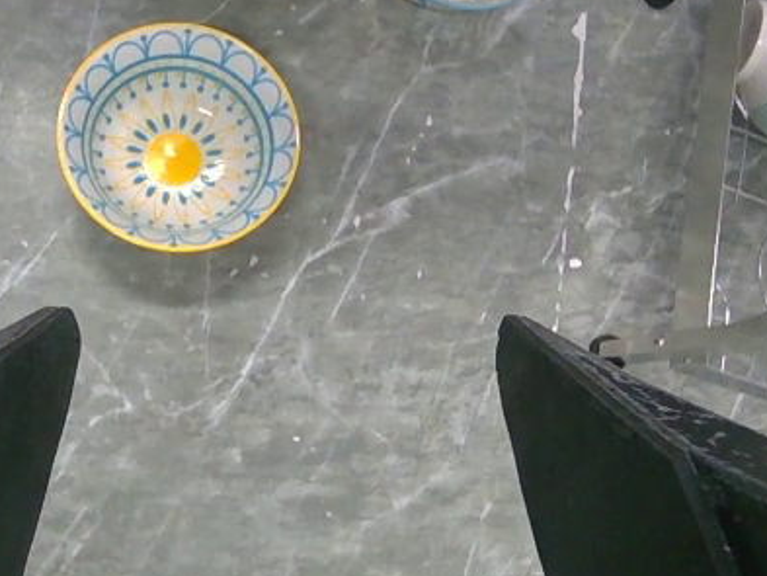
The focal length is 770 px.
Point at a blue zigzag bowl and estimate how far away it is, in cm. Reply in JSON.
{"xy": [178, 120], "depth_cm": 43.7}
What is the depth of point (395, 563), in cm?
42.3
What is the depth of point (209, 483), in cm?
41.2
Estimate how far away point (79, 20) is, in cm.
44.8
